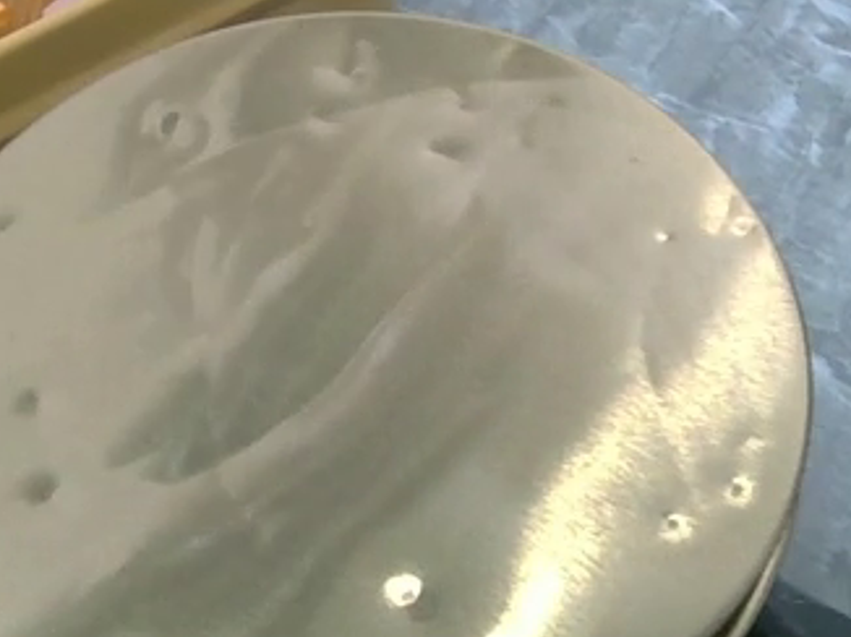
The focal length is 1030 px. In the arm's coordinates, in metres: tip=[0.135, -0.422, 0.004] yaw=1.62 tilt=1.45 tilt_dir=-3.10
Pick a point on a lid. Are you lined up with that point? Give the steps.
Lid: at (345, 377)
Spot straight below the gripper: (373, 532)
Error right in the picture ≈ -0.001 m
Error up in the picture ≈ -0.015 m (measured parallel to the ground, though from here the point appears above the landing spot)
Picture right, in the arm's axes = (cos(yaw), sin(yaw)) = (cos(1.62), sin(1.62)) = (-0.049, 0.999)
Picture up, in the arm's axes = (-sin(yaw), cos(yaw)) = (-0.999, -0.049)
Move = error right × picture right + error up × picture up = -0.001 × (-0.049, 0.999) + (-0.015) × (-0.999, -0.049) = (0.015, 0.000) m
Goal = tip + move = (0.135, -0.422) + (0.015, 0.000) = (0.150, -0.422) m
Distance to move = √(0.015² + 0.000²) = 0.015 m
Lined up (within 0.02 m)? 0.015 < 0.02, so yes
